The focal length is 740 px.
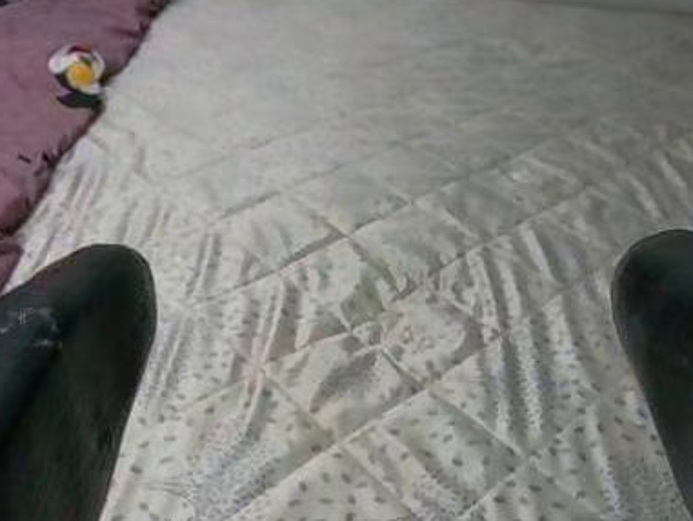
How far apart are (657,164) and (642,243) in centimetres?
85.9

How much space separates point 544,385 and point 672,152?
46.6cm

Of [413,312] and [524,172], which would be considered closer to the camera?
[413,312]

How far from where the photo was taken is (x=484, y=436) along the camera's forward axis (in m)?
0.544

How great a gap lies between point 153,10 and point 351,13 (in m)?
0.312

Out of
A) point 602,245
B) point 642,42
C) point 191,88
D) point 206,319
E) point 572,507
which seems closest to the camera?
point 572,507

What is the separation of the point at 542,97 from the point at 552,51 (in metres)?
0.162

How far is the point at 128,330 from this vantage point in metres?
0.094

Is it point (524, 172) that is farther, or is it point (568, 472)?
point (524, 172)

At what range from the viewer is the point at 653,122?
966 mm

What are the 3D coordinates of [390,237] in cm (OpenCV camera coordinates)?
(4.2, -2.2, 72.6)

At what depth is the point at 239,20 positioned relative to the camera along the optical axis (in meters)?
1.114

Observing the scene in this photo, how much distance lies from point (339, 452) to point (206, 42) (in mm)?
714

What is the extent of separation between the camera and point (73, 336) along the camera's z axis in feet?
0.242

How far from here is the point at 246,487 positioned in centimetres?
49.6

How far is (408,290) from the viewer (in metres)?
0.667

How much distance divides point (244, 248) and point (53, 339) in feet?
2.059

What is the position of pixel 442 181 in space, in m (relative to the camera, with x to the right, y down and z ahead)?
(0.106, -0.087, 0.814)

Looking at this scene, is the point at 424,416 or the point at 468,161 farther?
the point at 468,161

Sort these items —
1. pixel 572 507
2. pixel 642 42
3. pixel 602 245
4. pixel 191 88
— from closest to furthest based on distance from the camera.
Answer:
pixel 572 507, pixel 602 245, pixel 191 88, pixel 642 42

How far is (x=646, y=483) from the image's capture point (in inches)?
20.57

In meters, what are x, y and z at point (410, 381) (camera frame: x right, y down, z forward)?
(0.049, 0.095, 0.581)

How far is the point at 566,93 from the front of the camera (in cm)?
100.9
